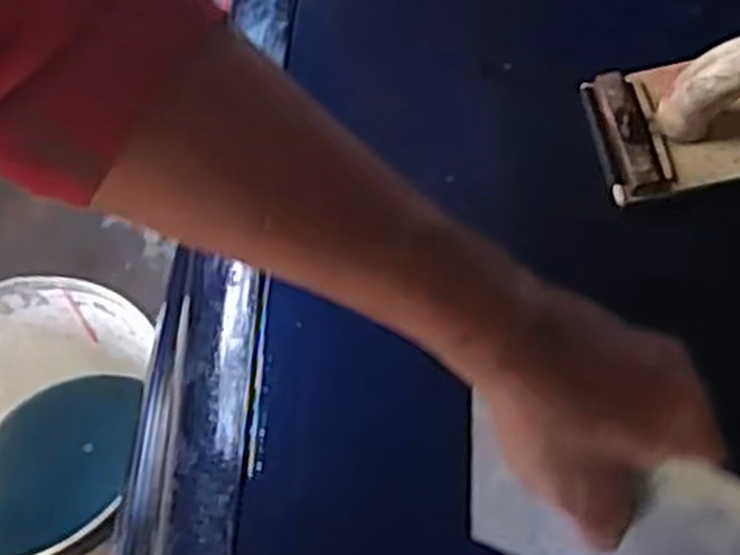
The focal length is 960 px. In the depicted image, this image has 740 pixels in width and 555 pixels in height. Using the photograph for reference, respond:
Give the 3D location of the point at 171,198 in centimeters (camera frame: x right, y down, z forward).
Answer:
(-6.5, -2.7, 33.4)

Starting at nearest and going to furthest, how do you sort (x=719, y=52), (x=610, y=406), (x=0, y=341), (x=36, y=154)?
(x=36, y=154)
(x=610, y=406)
(x=719, y=52)
(x=0, y=341)

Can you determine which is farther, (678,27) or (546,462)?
(678,27)

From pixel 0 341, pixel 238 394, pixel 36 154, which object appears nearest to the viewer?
pixel 36 154

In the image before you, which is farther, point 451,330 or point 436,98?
point 436,98

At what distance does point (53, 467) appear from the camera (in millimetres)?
1242

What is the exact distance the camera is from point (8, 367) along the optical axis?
1228 mm

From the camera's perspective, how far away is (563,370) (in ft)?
1.183

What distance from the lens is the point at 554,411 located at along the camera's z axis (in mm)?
363

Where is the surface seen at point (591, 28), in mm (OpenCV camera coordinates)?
(137, -155, 577)

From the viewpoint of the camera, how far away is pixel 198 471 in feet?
1.798

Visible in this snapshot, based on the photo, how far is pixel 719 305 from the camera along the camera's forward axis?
0.542 metres

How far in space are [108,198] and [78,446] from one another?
3.163ft

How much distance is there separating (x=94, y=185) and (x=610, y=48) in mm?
349

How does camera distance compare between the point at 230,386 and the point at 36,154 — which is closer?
the point at 36,154

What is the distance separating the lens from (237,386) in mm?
553

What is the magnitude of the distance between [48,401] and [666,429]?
1.032m

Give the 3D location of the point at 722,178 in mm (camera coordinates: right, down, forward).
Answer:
(193, -54, 504)

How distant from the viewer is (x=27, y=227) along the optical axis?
2.240 m

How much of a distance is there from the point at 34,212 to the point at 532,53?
1.884m

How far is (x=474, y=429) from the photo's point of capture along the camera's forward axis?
43.6 cm

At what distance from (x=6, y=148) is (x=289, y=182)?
89mm

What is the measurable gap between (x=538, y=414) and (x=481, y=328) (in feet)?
0.134
